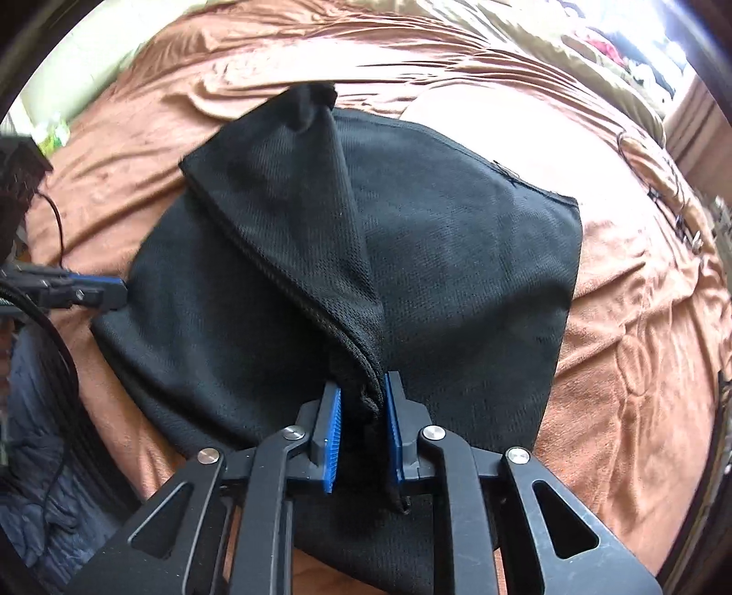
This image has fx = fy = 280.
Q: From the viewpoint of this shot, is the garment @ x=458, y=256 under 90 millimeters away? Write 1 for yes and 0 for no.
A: 0
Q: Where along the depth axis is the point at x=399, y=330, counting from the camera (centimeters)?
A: The camera is 14.7 centimeters from the point at x=399, y=330.
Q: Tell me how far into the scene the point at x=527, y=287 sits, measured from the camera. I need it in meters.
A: Maybe 0.167 meters.
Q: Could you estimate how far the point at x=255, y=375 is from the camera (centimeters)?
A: 14.0 centimeters or so.
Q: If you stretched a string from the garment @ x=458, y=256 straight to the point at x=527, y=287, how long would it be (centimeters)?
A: That's roughly 5.2 centimeters.
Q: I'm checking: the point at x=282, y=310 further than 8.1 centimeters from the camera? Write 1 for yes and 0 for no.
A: 1
